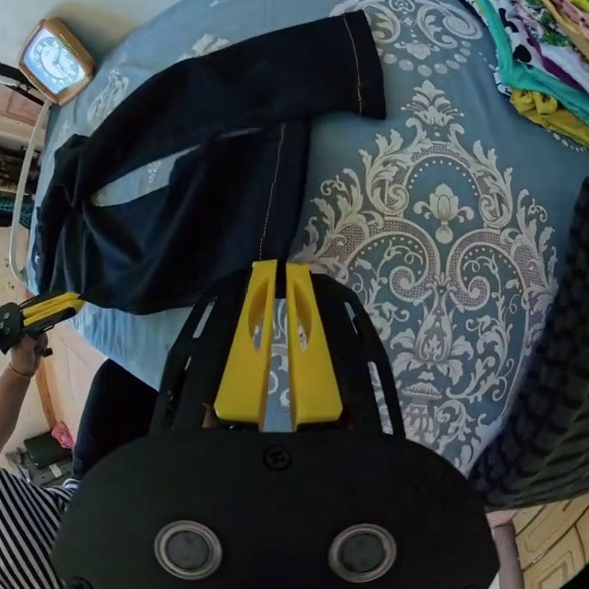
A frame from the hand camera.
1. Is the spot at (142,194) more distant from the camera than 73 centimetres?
no
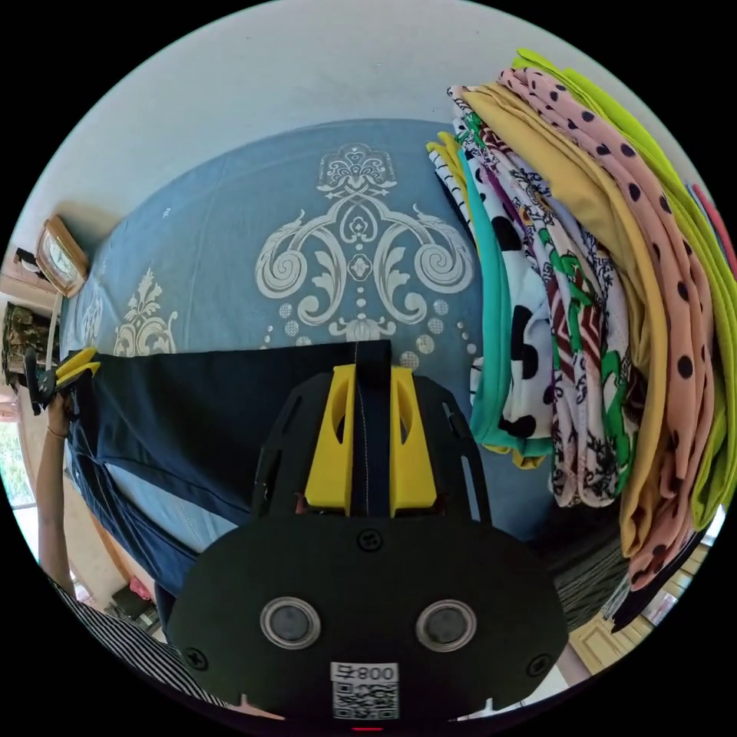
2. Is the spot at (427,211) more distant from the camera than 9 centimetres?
yes
